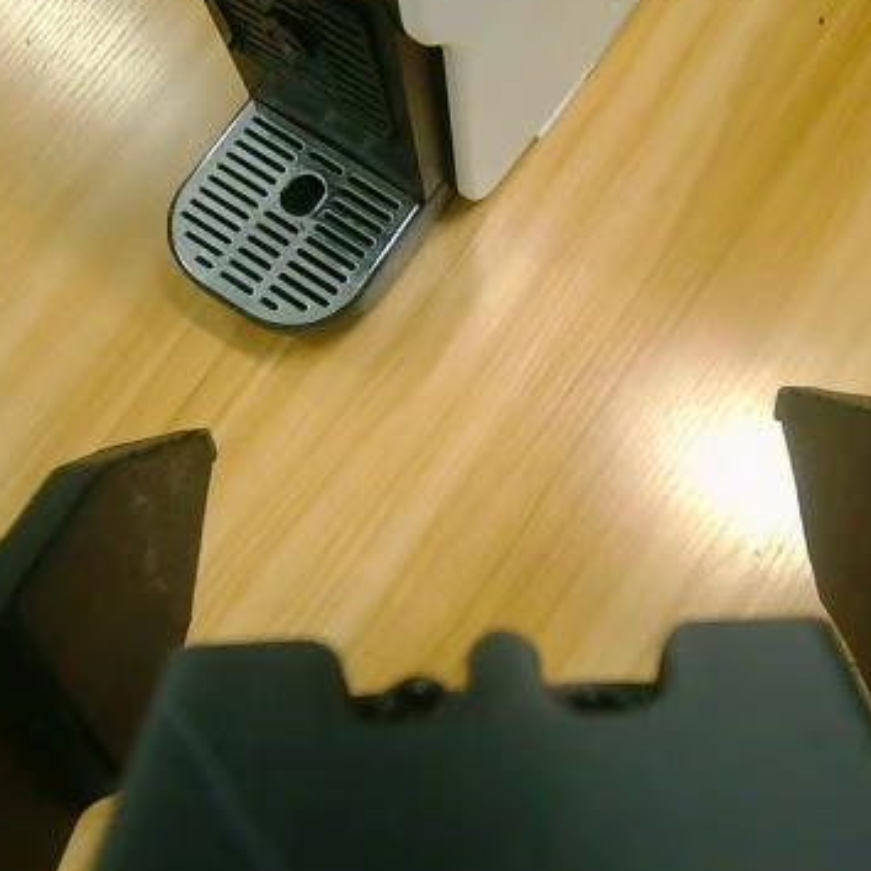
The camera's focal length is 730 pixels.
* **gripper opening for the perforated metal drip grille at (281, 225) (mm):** 82
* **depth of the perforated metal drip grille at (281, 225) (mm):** 285
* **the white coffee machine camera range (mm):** 188
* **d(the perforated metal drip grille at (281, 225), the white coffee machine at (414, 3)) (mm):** 118
